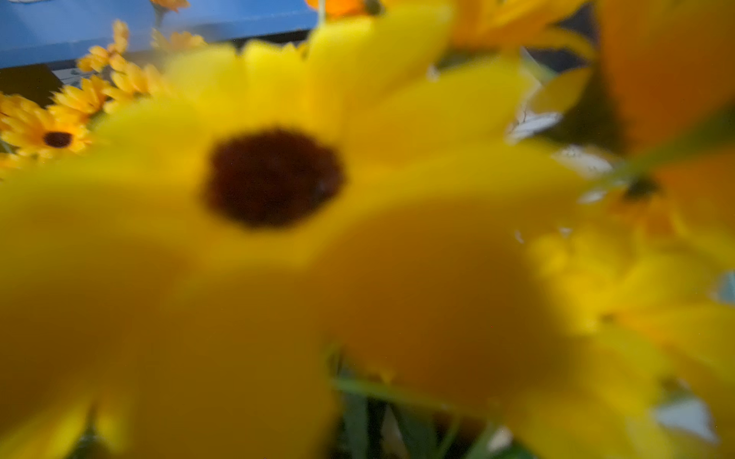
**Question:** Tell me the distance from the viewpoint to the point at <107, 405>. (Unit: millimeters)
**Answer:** 41 millimeters

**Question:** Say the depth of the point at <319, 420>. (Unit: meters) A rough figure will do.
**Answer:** 0.04 meters

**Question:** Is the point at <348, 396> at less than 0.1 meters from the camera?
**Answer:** yep

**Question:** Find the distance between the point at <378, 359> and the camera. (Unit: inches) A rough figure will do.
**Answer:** 2 inches

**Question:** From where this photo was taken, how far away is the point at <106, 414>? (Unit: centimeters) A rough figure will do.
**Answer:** 4 centimeters

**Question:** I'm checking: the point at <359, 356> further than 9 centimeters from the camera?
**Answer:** nope

